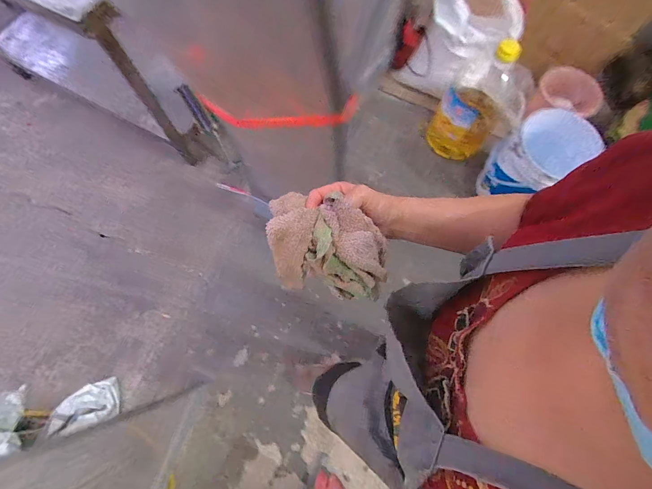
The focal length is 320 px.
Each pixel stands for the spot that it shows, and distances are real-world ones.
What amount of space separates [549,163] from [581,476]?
1336 millimetres

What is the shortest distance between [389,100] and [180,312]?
54.33 inches

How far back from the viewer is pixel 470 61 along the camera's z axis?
1345 mm

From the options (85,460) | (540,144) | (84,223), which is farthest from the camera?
(84,223)

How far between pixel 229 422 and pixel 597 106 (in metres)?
1.98

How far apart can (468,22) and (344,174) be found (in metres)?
0.73

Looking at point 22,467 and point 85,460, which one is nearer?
point 22,467

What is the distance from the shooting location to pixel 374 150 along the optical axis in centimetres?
149.7

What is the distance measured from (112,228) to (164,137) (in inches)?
17.91

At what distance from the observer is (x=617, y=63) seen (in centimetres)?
144.4

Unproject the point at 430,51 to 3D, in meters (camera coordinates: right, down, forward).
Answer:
(0.445, -0.822, 1.358)

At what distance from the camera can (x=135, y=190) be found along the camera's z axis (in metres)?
1.42

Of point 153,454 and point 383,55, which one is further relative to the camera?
point 383,55

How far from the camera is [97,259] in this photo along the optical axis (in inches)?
53.04

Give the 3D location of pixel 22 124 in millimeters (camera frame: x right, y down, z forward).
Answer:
(-1370, -539, 1436)

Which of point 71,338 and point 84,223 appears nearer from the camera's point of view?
point 71,338

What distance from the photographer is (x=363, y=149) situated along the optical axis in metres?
1.49

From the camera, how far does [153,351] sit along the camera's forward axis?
1.21 meters

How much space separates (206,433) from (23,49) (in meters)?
1.81

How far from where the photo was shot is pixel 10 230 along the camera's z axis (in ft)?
4.49

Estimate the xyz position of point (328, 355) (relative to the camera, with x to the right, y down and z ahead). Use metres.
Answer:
(0.010, 0.428, 1.234)

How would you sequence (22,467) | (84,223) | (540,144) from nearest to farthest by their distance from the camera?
(22,467) < (540,144) < (84,223)

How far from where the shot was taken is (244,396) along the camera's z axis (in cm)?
118.2
